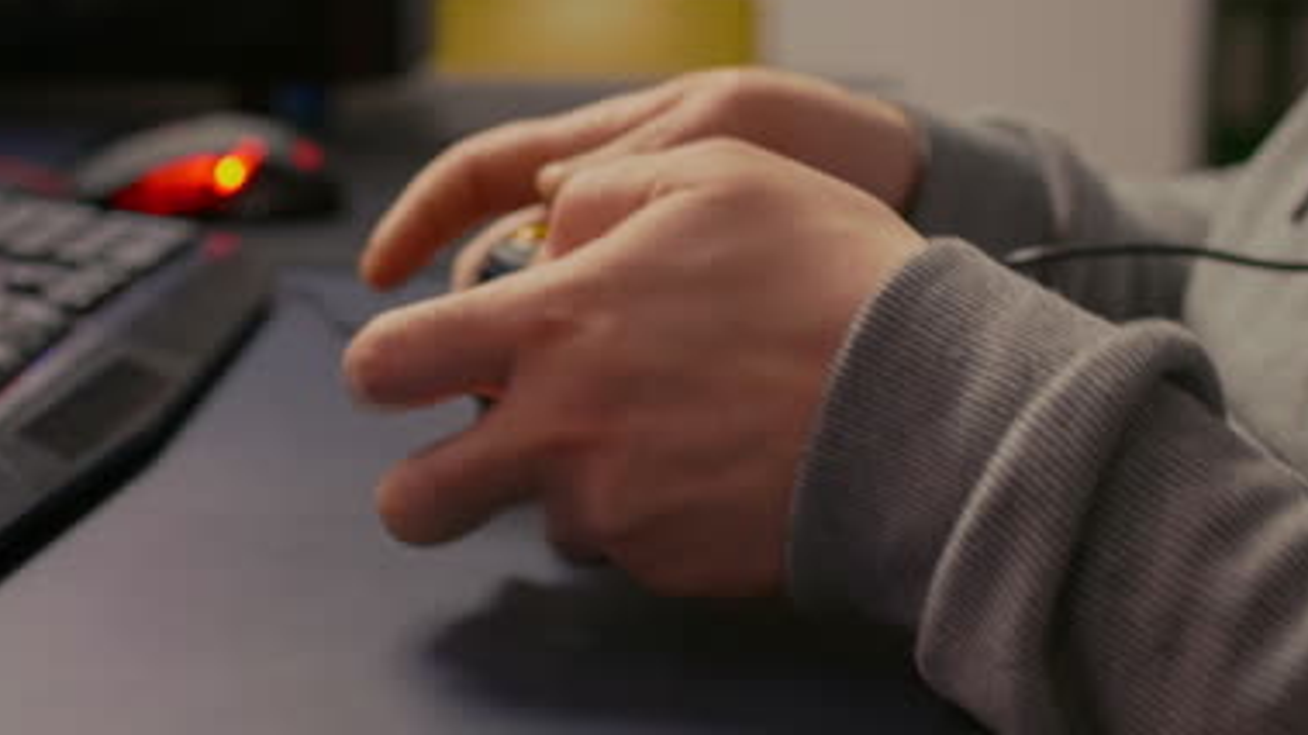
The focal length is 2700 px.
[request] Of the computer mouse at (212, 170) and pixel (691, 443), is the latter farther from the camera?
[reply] no
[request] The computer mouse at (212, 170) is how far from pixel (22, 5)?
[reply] 383 millimetres
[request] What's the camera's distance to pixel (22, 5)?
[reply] 1476 millimetres
